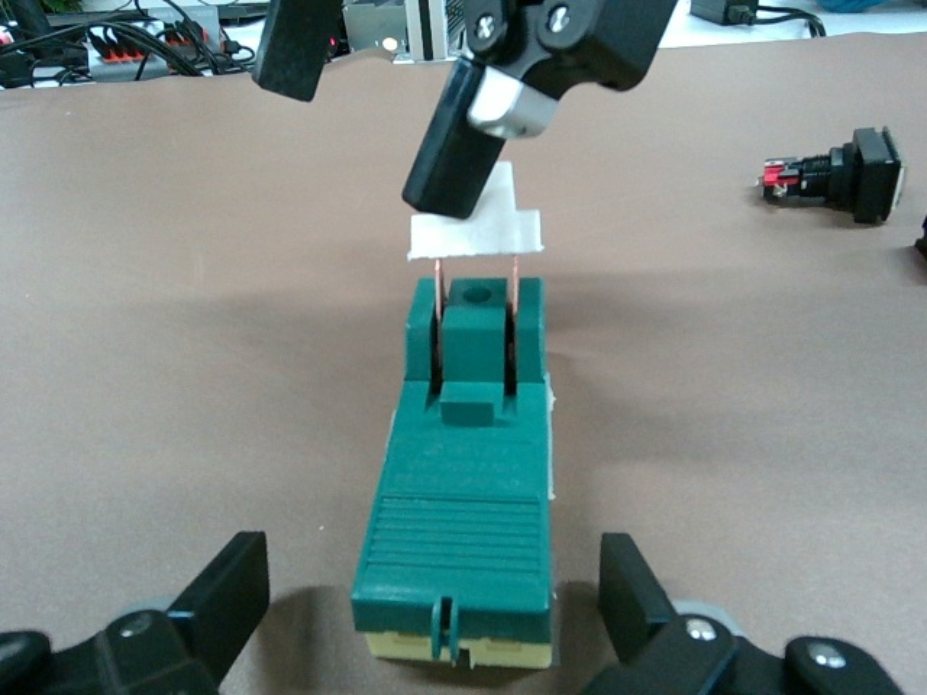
The straight-line distance between the gripper tips and the switch is forty millimetres.
